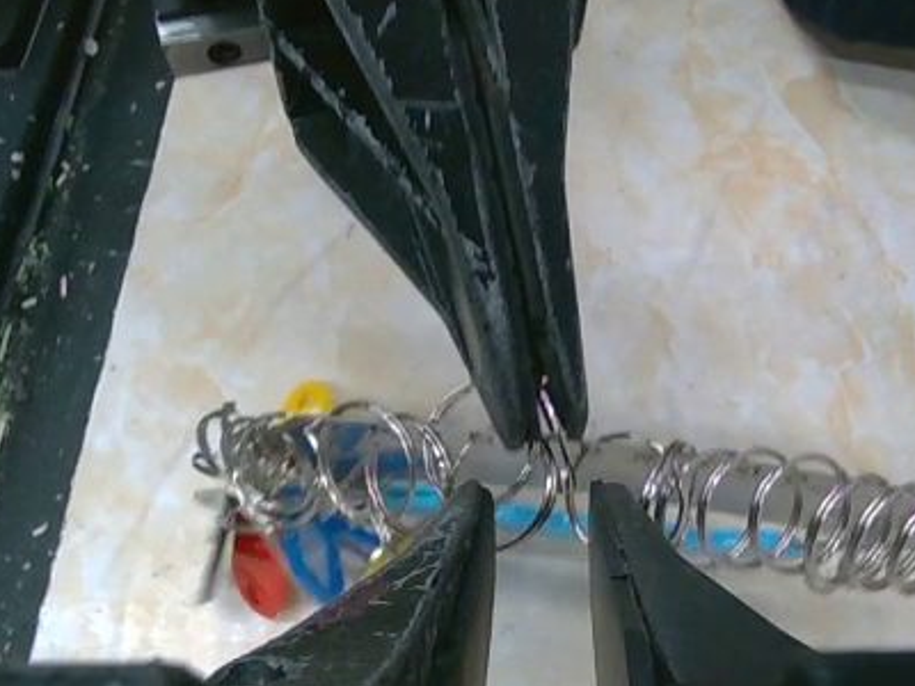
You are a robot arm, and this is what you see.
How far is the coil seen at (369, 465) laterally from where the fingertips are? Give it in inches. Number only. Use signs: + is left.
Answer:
1
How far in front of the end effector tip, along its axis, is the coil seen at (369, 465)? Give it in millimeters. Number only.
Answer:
5
